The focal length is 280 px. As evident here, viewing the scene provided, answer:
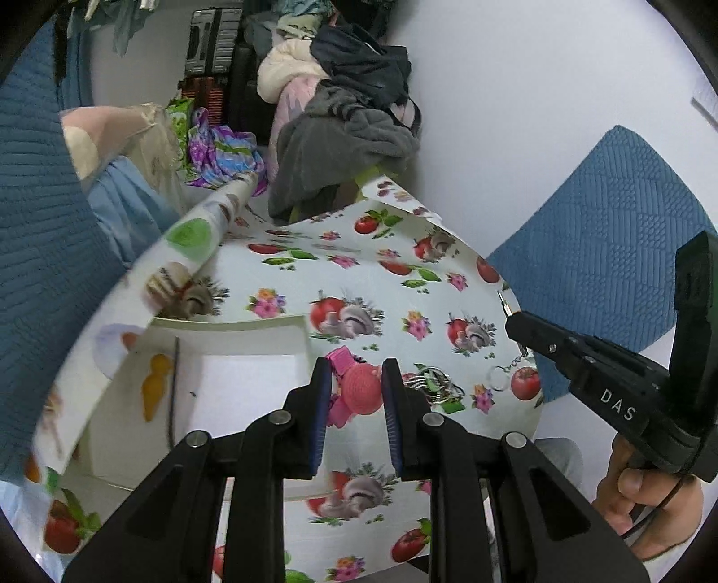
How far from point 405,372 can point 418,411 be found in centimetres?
33.0

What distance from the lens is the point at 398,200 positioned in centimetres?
58.3

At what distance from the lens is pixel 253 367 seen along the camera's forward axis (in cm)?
33.3

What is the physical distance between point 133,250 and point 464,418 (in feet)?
2.043

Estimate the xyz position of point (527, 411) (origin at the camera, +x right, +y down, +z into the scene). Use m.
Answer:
(0.302, 0.204, 0.390)

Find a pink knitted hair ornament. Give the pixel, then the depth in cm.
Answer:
[361,389], 11.6 cm

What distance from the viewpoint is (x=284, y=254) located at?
457 millimetres

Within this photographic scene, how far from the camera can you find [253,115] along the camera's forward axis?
1.129m

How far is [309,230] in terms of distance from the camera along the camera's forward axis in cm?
75.3

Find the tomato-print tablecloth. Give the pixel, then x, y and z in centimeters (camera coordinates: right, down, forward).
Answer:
(403, 287), at (8.5, -1.7, 49.1)

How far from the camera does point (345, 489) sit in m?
0.277

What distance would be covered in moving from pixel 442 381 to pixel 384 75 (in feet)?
3.016

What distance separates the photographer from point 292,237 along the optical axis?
2.179 ft

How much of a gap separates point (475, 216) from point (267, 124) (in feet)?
3.757

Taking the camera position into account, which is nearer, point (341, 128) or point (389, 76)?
point (341, 128)

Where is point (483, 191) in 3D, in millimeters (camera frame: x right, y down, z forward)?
(346, -288, 660)

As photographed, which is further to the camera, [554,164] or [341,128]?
[341,128]

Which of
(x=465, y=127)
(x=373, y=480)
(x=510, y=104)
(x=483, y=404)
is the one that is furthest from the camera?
(x=465, y=127)

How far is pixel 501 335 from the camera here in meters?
0.493

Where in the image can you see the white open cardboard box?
[251,354]
